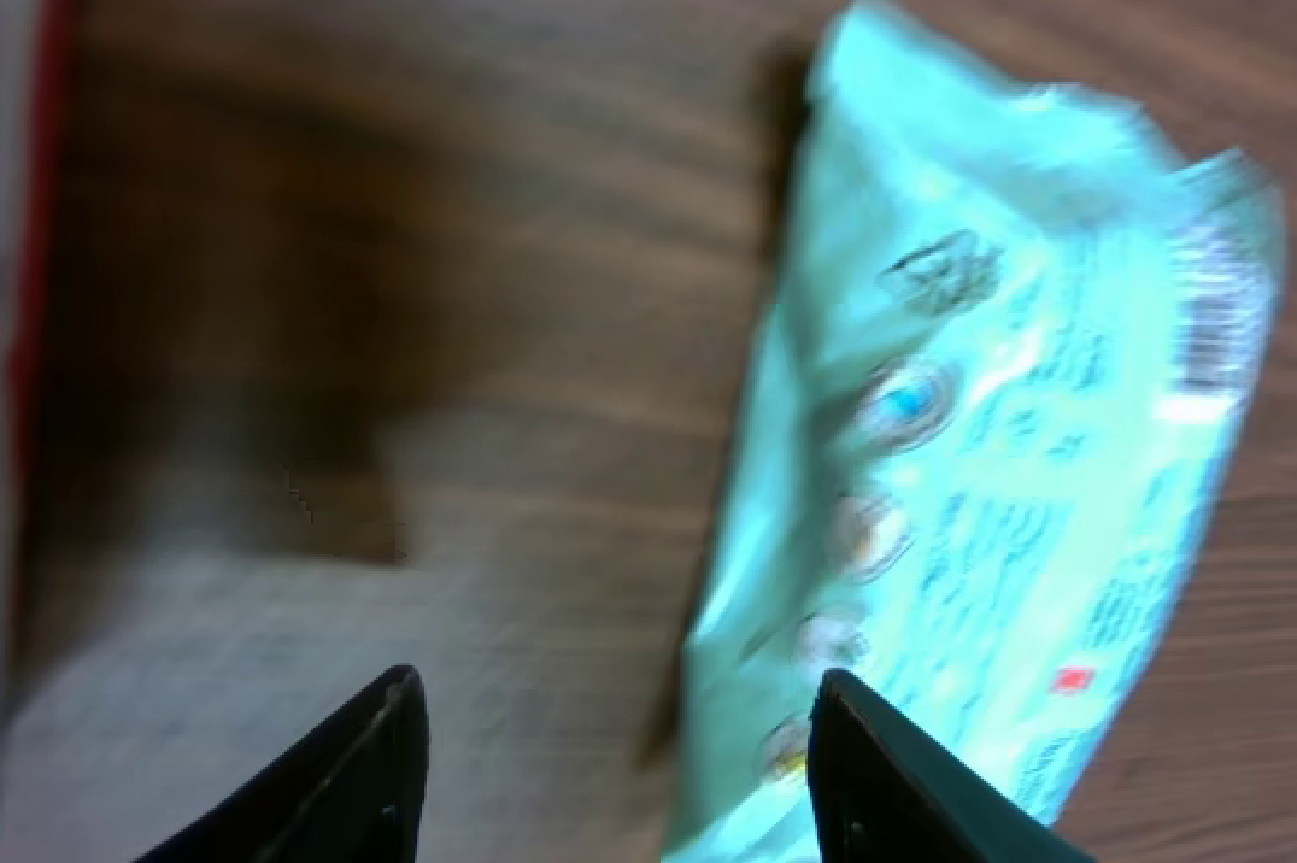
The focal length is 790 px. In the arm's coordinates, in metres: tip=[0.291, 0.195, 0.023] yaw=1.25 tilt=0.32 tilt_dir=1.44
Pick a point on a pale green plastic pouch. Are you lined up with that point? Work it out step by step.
Pale green plastic pouch: pixel (1011, 343)
Going straight down, the gripper lands at: (554, 583)
Offset right in the image ≈ 0.065 m
Offset up in the image ≈ 0.037 m
Image right, in the arm's axes = (cos(yaw), sin(yaw)) = (cos(1.25), sin(1.25)) = (0.315, 0.949)
Image up, in the arm's axes = (-sin(yaw), cos(yaw)) = (-0.949, 0.315)
Move = offset right · image right + offset up · image up = 0.065 · (0.315, 0.949) + 0.037 · (-0.949, 0.315) = (-0.015, 0.073) m
Target = tip + move = (0.291, 0.195) + (-0.015, 0.073) = (0.276, 0.268) m
Distance to move = √((-0.015)² + 0.073²) = 0.075 m
Lined up (within 0.02 m)? 0.075 ≥ 0.02, so no
